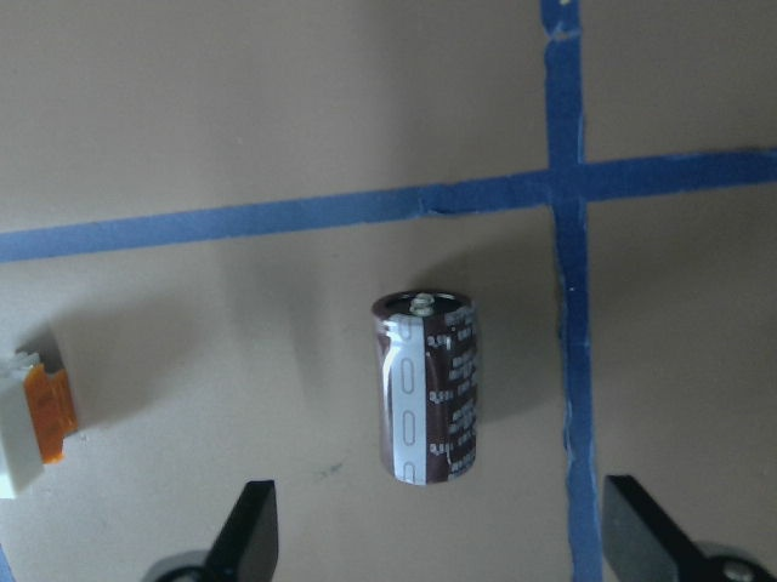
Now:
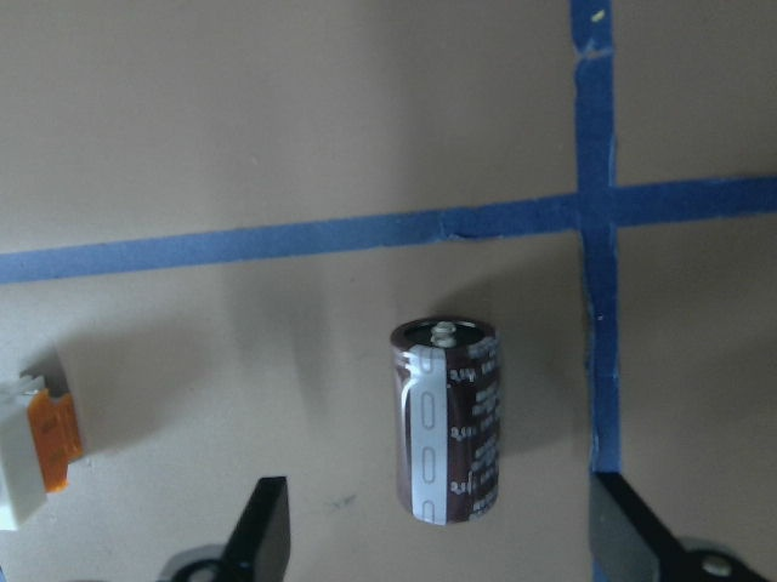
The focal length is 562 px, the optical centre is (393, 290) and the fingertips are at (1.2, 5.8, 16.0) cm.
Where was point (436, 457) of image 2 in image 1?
[416, 420]
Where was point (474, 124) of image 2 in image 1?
[450, 104]
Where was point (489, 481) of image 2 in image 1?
[467, 444]
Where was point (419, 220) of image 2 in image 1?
[399, 196]
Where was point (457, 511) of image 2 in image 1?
[436, 471]
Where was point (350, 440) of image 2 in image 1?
[336, 409]
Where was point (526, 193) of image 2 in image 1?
[500, 170]
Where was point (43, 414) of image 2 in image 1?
[39, 388]
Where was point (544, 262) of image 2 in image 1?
[518, 236]
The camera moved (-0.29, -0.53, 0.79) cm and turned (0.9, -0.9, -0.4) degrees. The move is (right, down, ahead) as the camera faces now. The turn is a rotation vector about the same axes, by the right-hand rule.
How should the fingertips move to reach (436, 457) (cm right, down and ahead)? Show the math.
Same point in image 1: (416, 420)
Lens distortion: small
With the camera's turn undone = (416, 420) rotated by (-0.9, 0.9, 0.4) degrees = (424, 430)
Parallax in y = 430 - 457 = -27 px
Pixels from centre = 430 - 290 = 140 px
Depth = (focal length * move down - pixels from centre * move ahead) / parallax = (562 * (-0.53) - 140 * 0.79) / (-27) = (-297.86 - 110.6) / (-27) = -408.46 / (-27) = 15.1 cm
Right of the camera = (x - centre x) * depth / focal length = (436 - 393) * 15.1 / 562 = 1.2 cm
Down from the camera = (y - centre y) * depth / focal length = (457 - 290) * 15.1 / 562 = 4.5 cm
From the fingertips = (right, down, depth) - fingertips = (1.2, 4.5, 15.1) - (1.2, 5.8, 16.0) = (0.0, -1.3, -0.9) cm
Would closing now pinch that exact spot? maybe
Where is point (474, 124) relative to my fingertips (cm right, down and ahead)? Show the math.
Same point in image 1: (450, 104)
Lens distortion: small
With the camera's turn undone = (450, 104) rotated by (-0.9, 0.9, 0.4) degrees = (460, 114)
Parallax in x = 460 - 474 = -14 px
Pixels from centre = 460 - 393 = 67 px
Depth = (focal length * move right - pixels from centre * move ahead) / parallax = (562 * (-0.29) - 67 * 0.79) / (-14) = (-162.98 - 52.93) / (-14) = -215.91 / (-14) = 15.4 cm
Right of the camera = (x - centre x) * depth / focal length = (474 - 393) * 15.4 / 562 = 2.2 cm
Down from the camera = (y - centre y) * depth / focal length = (124 - 290) * 15.4 / 562 = -4.5 cm
From the fingertips = (right, down, depth) - fingertips = (2.2, -4.5, 15.4) - (1.2, 5.8, 16.0) = (1.0, -10.3, -0.6) cm
Would closing now pinch that exact spot? no
